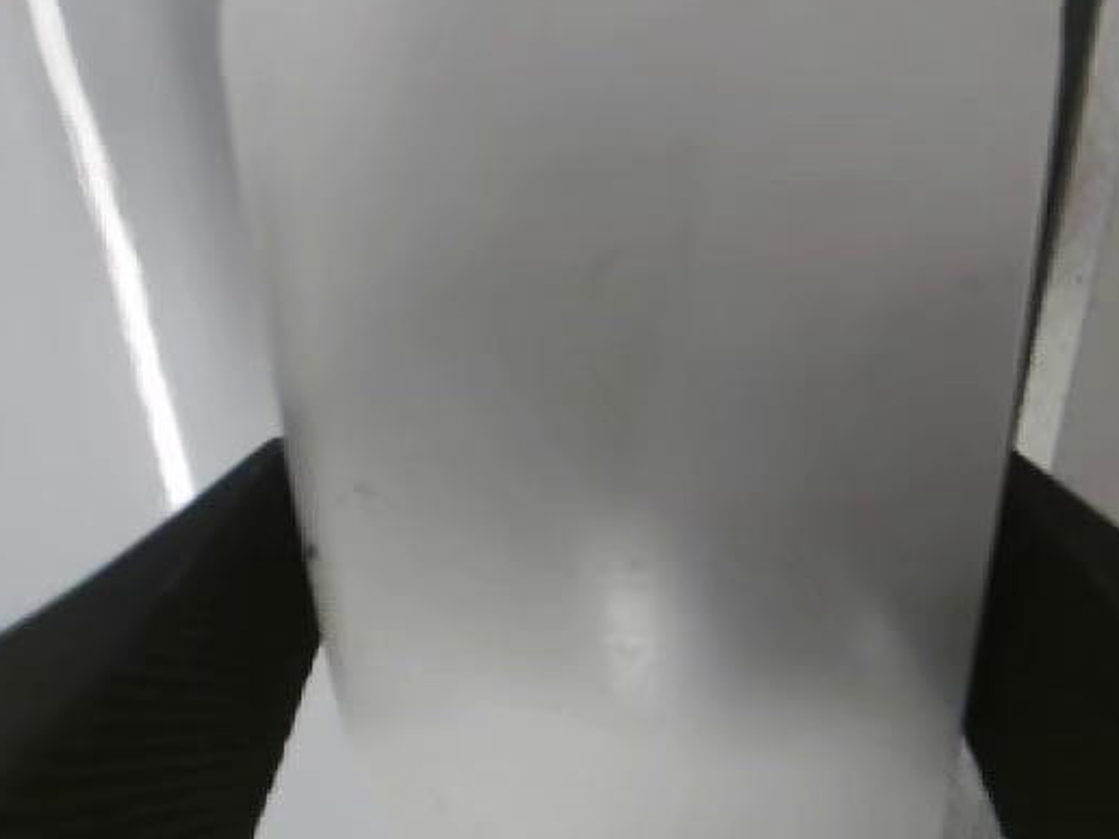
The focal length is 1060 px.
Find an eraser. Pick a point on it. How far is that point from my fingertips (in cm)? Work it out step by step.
Where the fingertips would meet: at (625, 502), depth ~ 12.1 cm
Eraser: at (632, 341), depth ~ 9.2 cm
Forward = object depth - fingertip depth = 9.2 - 12.1 = -2.9 cm
Right of the fingertips ~ 0.1 cm
Down from the fingertips ~ -2.0 cm
Straight-line distance = sqrt(forward**2 + right**2 + down**2) = sqrt((-2.9)**2 + 0.1**2 + (-2.0)**2) = 3.5 cm
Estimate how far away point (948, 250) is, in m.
0.089
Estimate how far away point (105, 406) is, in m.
0.148
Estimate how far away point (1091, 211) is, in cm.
12.7
